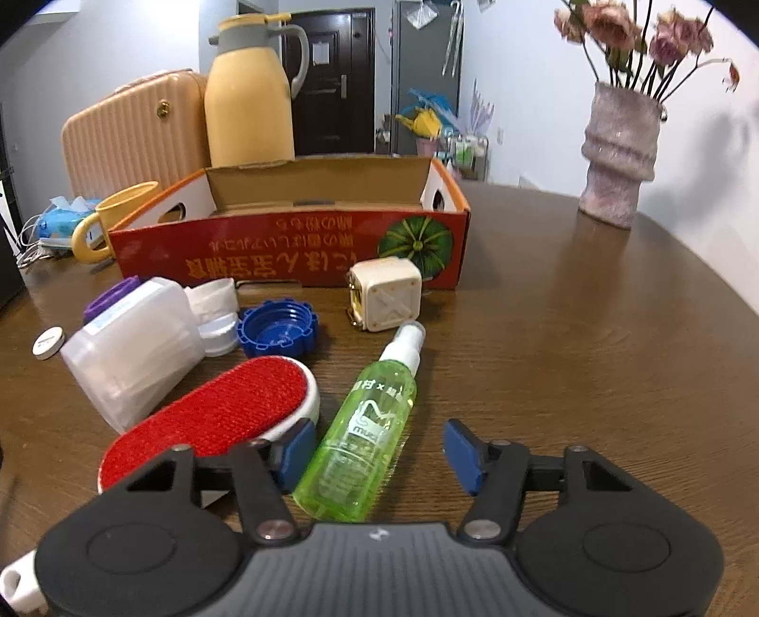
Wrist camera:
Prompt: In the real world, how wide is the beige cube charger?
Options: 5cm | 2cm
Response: 5cm

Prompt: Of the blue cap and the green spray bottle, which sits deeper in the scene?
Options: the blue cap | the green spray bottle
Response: the blue cap

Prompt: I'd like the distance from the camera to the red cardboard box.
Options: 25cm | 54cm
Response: 25cm

